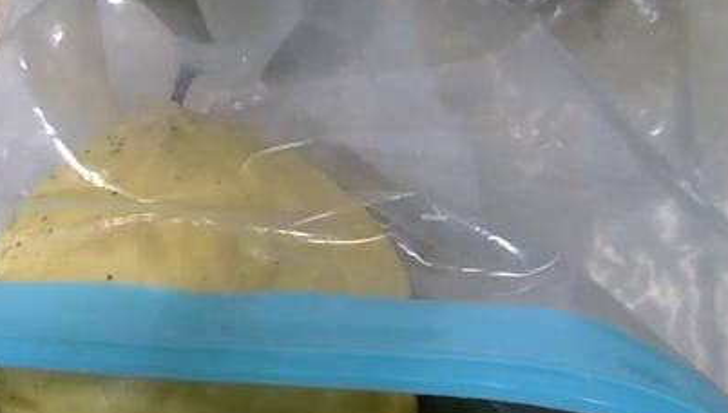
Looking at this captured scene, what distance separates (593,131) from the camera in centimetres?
18.3

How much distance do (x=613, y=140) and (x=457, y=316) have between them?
106 mm

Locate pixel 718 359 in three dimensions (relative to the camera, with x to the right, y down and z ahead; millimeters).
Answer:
(69, 30, 168)

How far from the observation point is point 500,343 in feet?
0.29

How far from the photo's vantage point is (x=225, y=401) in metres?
0.08

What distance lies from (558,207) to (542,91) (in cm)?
2.8

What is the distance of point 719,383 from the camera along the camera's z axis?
167 millimetres

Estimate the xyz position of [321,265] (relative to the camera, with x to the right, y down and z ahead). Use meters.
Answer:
(-0.005, 0.007, 0.090)

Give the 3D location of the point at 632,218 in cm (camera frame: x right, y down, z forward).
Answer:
(5.6, 0.2, 17.7)

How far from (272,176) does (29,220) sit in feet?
0.10

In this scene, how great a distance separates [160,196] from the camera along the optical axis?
0.09 meters

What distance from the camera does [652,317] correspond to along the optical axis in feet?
0.56

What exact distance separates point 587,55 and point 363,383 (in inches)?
5.23

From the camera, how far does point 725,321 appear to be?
6.73 inches

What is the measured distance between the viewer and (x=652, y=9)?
195 mm

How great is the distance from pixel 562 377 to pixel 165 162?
0.166 ft

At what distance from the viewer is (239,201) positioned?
0.09 m

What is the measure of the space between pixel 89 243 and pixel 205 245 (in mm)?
13
